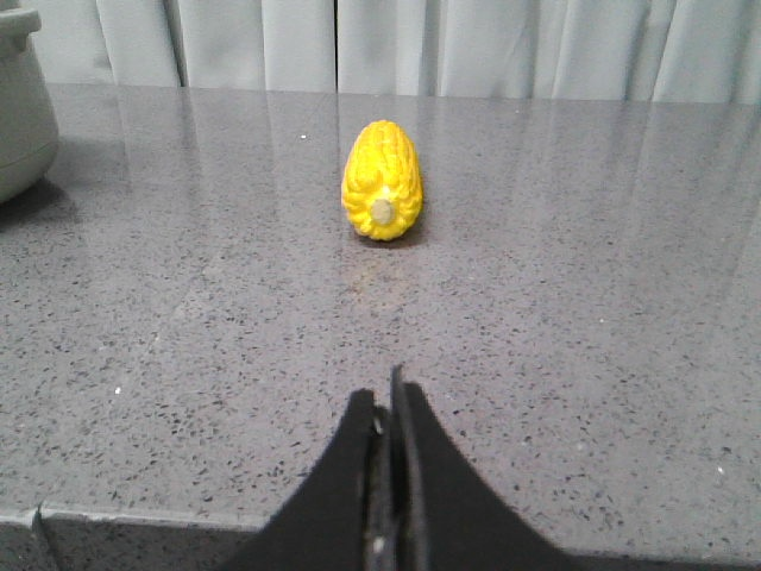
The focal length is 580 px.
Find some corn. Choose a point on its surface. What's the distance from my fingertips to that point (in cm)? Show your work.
Where the fingertips would meet: at (391, 432), depth ≈ 11.7 cm
Corn: at (382, 181), depth ≈ 33.7 cm
Ahead = object depth - fingertip depth = 33.7 - 11.7 = 22.0 cm
Right of the fingertips ≈ 0.0 cm
Down from the fingertips ≈ -8.4 cm
Total distance = √(ahead² + right² + down²) = √(22.0² + 0.0² + (-8.4)²) = 23.5 cm
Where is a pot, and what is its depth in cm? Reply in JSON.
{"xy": [20, 106], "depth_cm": 36.4}
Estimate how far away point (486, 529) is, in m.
0.07
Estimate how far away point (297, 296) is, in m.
0.30
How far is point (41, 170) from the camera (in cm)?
39.6
